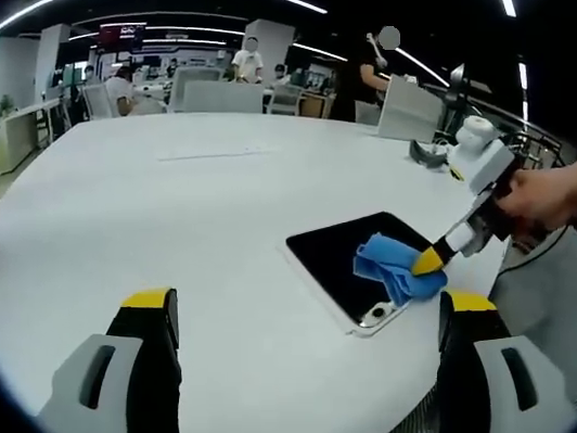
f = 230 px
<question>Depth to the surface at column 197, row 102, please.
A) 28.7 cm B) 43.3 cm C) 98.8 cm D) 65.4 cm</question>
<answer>C</answer>
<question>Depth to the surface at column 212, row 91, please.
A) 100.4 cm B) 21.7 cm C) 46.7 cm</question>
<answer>A</answer>
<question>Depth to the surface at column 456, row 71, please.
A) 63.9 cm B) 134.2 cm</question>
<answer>B</answer>
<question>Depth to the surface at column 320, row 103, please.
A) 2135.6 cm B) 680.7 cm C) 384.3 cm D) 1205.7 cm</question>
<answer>C</answer>
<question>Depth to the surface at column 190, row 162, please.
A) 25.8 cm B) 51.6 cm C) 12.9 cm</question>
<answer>B</answer>
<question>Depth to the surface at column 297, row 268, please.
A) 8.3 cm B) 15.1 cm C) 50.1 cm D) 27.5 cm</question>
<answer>D</answer>
